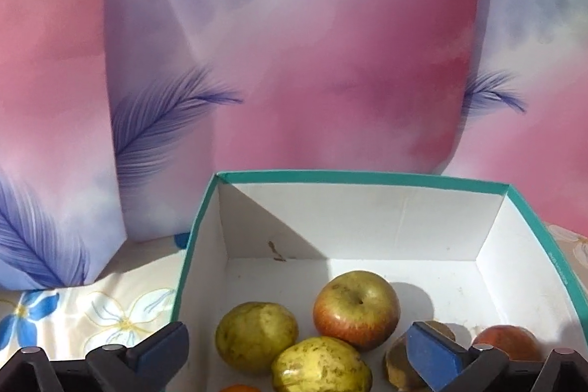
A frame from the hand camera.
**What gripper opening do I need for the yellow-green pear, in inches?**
2.3 inches

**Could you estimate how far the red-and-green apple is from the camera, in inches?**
10.8 inches

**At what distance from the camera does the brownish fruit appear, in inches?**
10.3 inches

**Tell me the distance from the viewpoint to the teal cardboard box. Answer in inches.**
9.2 inches

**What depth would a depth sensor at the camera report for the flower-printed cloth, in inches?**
12.5 inches

